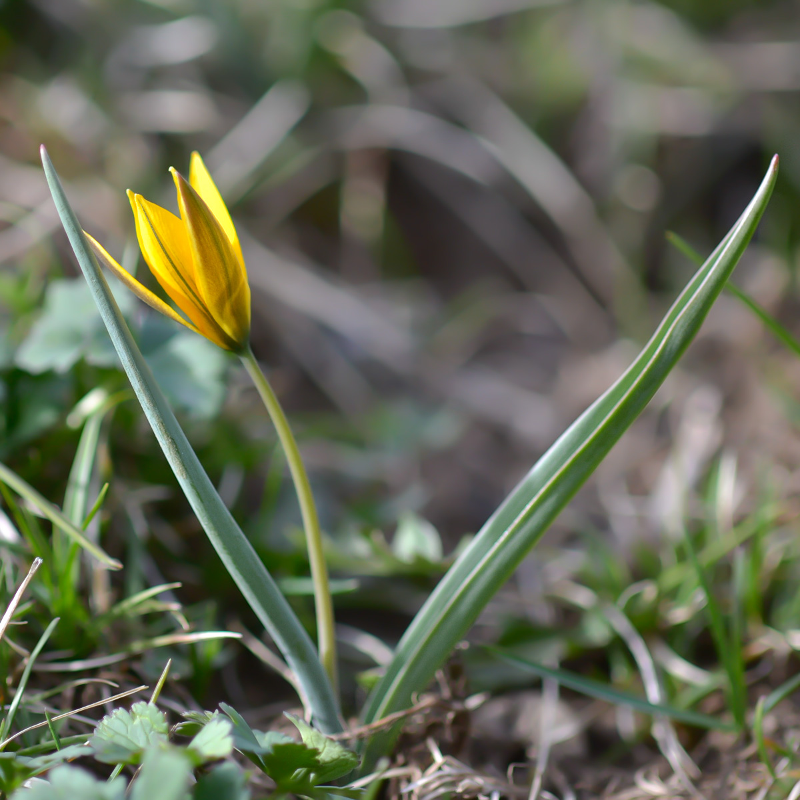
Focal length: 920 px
The yellow-green stem seen at (x=307, y=519) — how wide is it in reality? (in mm)
2 millimeters
Give the true size of the yellow petal seen at (x=215, y=265) along its longest axis.
(A) 6 millimeters
(B) 61 millimeters
(C) 28 millimeters
(D) 13 millimeters
C
